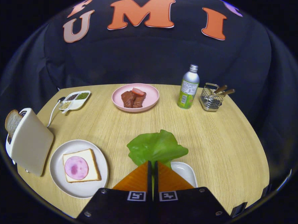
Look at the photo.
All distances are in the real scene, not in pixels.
distance from point [201, 166] to point [128, 81] is roughly 683 millimetres
distance from point [168, 43] to point [214, 187] is roughly 722 millimetres
distance from point [196, 169] to point [153, 120] is roughly 234 millimetres
Between point [128, 81] and point [196, 169], the greater distance from the camera belongs to point [128, 81].
Of the two, point [153, 120] and point [168, 43], the one nearest the camera is point [153, 120].
Point [201, 166] is at a depth of 233 millimetres.
The distance between the lens and point [214, 187] is 172 millimetres.
Relative to the camera, point [212, 159] sits at a depth of 247 millimetres.
